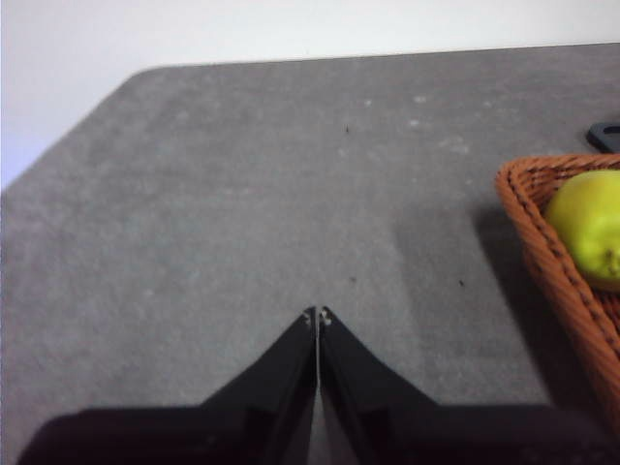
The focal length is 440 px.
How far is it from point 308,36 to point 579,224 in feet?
1.883

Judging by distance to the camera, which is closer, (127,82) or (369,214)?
(369,214)

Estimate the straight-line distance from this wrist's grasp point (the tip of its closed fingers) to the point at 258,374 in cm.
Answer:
4.4

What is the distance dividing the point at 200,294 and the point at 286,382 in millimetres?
231

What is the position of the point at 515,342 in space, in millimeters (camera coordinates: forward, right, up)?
(259, 116, -64)

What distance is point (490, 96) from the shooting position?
54.9 centimetres

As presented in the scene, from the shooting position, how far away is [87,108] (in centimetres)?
75.7

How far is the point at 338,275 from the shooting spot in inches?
12.30

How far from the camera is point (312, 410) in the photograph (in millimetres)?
120

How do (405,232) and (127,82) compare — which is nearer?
(405,232)

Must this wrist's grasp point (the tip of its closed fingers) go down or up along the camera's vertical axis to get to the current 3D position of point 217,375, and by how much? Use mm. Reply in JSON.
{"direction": "down", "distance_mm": 55}

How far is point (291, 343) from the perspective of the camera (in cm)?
10.6

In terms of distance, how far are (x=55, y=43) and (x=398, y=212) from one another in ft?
2.127

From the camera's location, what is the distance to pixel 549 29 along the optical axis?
26.92 inches

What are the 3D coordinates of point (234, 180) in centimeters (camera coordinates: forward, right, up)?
(42.3, -7.9, 5.1)

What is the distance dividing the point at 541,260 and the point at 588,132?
0.301 meters

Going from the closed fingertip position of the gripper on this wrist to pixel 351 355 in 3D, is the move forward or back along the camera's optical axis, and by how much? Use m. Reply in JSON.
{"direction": "back", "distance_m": 0.034}

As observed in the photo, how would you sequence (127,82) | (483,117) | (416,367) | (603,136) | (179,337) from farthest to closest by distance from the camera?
(127,82)
(483,117)
(603,136)
(179,337)
(416,367)

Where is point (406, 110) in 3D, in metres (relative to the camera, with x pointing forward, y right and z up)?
(0.531, 0.107, 0.147)

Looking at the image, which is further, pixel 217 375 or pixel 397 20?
pixel 397 20

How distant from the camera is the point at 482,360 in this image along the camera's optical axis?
251 millimetres

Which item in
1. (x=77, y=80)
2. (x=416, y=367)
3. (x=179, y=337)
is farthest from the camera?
(x=77, y=80)

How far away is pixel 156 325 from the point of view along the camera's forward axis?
28.5 cm

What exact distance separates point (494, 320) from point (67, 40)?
74.9 centimetres

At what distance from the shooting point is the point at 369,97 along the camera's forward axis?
22.47 inches

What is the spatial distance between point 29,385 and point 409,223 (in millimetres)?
278

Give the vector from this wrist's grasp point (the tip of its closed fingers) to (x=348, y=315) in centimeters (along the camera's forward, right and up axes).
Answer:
(15.0, 2.0, -2.6)
